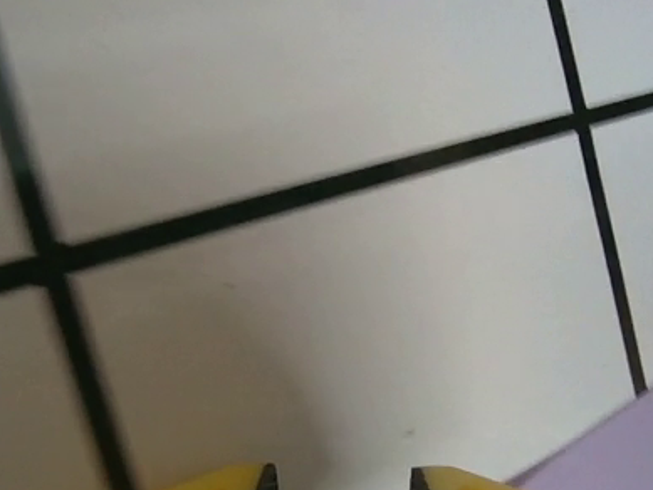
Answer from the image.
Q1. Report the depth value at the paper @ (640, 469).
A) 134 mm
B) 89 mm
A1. A) 134 mm

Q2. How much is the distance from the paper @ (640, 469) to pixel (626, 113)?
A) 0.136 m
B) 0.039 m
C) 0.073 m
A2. C) 0.073 m

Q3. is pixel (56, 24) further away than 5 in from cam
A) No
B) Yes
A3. A) No

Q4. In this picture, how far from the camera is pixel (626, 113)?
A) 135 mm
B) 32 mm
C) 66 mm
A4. A) 135 mm

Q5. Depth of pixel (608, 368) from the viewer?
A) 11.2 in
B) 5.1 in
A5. B) 5.1 in

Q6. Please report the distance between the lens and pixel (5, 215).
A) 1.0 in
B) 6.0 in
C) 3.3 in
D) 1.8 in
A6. C) 3.3 in

